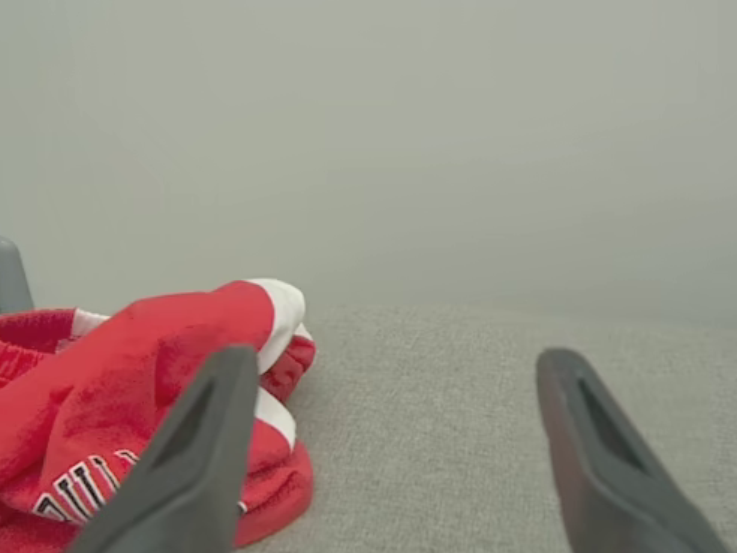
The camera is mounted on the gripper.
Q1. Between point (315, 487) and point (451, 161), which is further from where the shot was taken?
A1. point (451, 161)

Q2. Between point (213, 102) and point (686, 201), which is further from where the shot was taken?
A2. point (213, 102)

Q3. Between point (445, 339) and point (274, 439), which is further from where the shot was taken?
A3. point (445, 339)

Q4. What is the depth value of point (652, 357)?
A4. 37.8 cm

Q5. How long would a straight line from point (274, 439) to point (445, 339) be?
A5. 15.6 cm

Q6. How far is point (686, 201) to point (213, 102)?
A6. 47.6 cm

